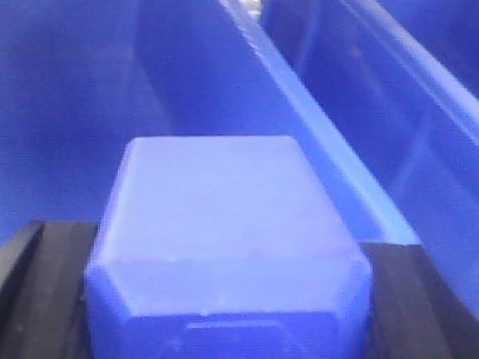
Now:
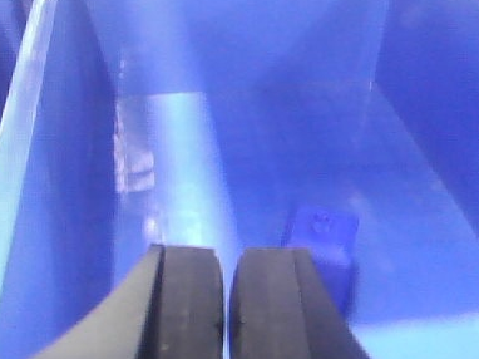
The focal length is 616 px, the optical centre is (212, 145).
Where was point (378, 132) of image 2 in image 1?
[129, 101]
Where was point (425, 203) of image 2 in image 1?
hidden
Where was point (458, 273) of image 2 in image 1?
hidden
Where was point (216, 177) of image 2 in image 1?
out of view
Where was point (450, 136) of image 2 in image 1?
[186, 109]
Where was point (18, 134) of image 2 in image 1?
out of view
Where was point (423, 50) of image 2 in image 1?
[168, 27]
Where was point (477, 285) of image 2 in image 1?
hidden
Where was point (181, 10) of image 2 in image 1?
out of view
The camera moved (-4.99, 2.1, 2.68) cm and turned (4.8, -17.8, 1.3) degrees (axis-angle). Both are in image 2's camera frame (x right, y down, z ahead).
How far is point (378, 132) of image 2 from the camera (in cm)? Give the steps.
Match in image 1: (129, 101)
Lens distortion: small
Corrected for the turn = (129, 101) rotated by (-4.8, 17.8, -1.3) degrees = (322, 153)
Disparity in x = 322 − 378 = -56 px
Pixels from centre = 322 − 212 = 110 px
Depth = (focal length × move right − pixels from centre × move ahead) ÷ disparity = (616 × (-4.99) − 110 × 2.68) ÷ (-56) = (-3073.84 − 294.8) ÷ (-56) = -3368.64 ÷ (-56) = 60.2 cm
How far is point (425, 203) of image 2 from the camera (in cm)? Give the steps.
Match in image 1: hidden, so can't triangulate
Estimated depth ≈ 52.1 cm
